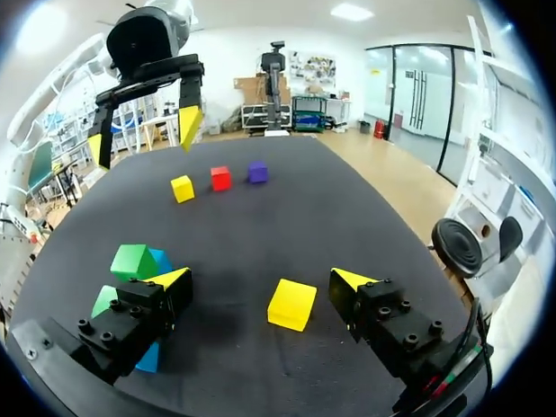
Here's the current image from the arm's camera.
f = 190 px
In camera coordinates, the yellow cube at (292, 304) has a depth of 12.8 cm.
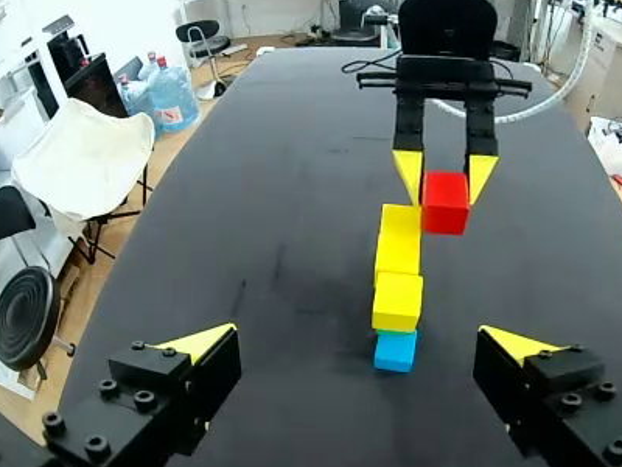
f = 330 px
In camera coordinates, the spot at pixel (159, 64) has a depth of 171.9 cm.
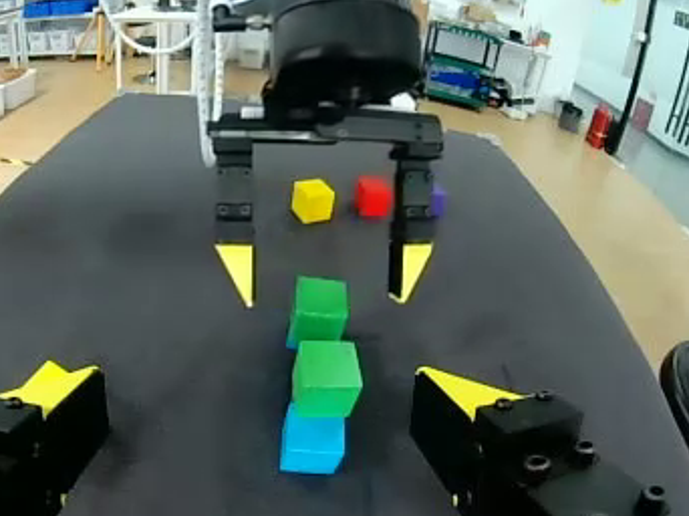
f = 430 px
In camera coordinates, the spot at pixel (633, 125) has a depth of 358.8 cm.
